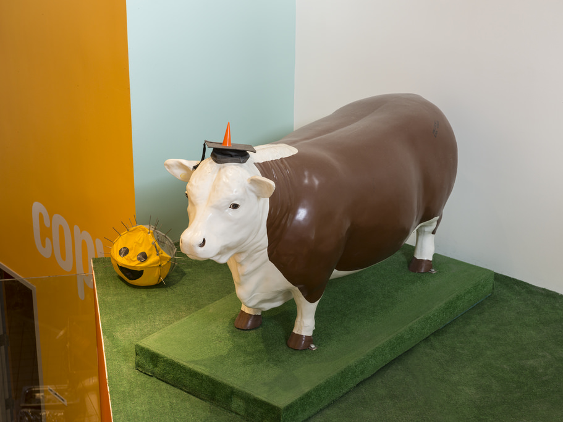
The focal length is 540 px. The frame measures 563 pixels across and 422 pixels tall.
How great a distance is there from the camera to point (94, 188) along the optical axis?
324cm

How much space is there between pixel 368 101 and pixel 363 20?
0.83 meters

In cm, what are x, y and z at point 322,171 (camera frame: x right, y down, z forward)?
(13, -13, 175)

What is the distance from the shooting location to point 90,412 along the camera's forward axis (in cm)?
215

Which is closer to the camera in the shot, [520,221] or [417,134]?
[417,134]

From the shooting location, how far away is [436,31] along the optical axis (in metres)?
2.74

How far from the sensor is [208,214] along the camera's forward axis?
1.49 m

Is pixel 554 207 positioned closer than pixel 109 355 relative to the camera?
No

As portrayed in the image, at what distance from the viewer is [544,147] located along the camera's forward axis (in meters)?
2.52

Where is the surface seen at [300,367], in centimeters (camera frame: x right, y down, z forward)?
(7, 53, 184)

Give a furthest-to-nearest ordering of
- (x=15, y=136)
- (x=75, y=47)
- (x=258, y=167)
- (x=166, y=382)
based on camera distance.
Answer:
1. (x=15, y=136)
2. (x=75, y=47)
3. (x=166, y=382)
4. (x=258, y=167)

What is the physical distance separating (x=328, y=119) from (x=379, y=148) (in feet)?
1.32

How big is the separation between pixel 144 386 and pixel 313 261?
0.76 m

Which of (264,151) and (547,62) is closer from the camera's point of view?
(264,151)

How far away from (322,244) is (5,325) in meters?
1.90

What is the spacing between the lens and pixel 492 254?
2.83 meters

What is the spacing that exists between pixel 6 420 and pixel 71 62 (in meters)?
1.90

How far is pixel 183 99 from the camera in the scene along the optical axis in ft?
9.52

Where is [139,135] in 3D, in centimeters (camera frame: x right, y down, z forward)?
(-73, -39, 279)

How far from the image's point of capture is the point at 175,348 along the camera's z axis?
1.95 metres

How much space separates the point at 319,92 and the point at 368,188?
1.63 meters

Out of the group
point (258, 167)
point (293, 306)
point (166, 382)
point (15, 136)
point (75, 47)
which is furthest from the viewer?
point (15, 136)

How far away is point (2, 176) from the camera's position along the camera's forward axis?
434 cm
